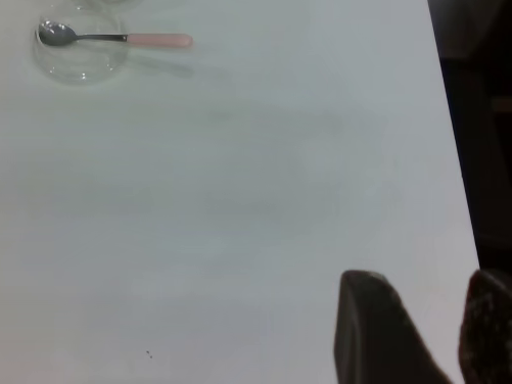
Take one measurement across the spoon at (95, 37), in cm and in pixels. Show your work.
Physical span ≈ 13.3 cm
Opposite edges: (37, 32), (186, 47)
Apparent span = √((186 − 37)² + (47 − 32)²) = 150 px
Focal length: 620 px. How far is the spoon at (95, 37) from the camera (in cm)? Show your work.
Distance from the camera = focal length × physical span ÷ apparent span = 620 × 13.3 ÷ 150 = 55.0 cm
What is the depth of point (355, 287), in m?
0.114
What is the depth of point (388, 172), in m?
0.512
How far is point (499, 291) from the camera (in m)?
0.114
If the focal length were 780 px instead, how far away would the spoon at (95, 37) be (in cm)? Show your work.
Distance from the camera = focal length × physical span ÷ apparent span = 780 × 13.3 ÷ 150 = 69.2 cm
